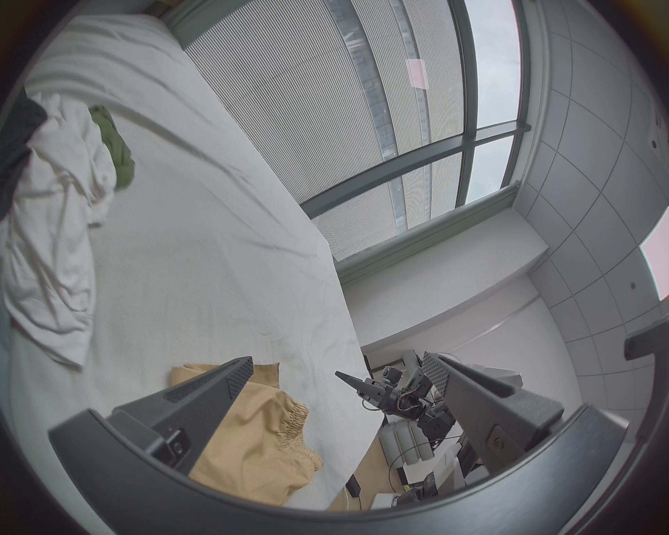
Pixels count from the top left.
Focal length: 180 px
What's the distance between the surface at (483, 311) and the surface at (186, 336)?
around 293.3 cm
Nearer to camera: the surface at (200, 214), or the surface at (425, 316)?
the surface at (200, 214)
If you measured straight from the surface at (270, 263) to the surface at (425, 316) with a ruler, what would you get?
around 177.7 cm
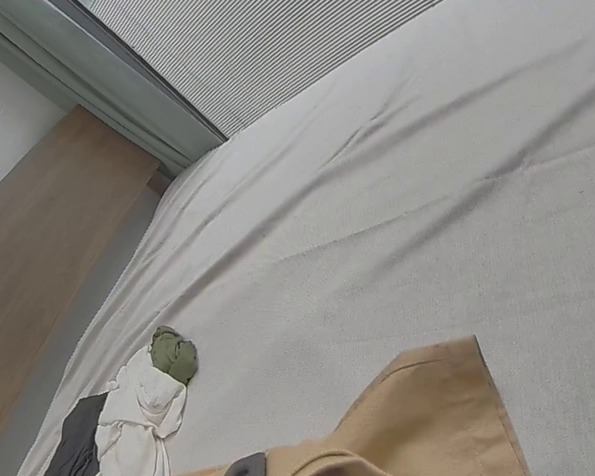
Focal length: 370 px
What's the distance between the surface at (399, 267) and the surface at (474, 439)?
around 18.7 cm
Nearer to camera: the surface at (234, 290), or the surface at (266, 207)?
the surface at (234, 290)
If you measured straight from the surface at (177, 10) to the surface at (244, 235) with a ruler, what would you get?
around 87.2 cm
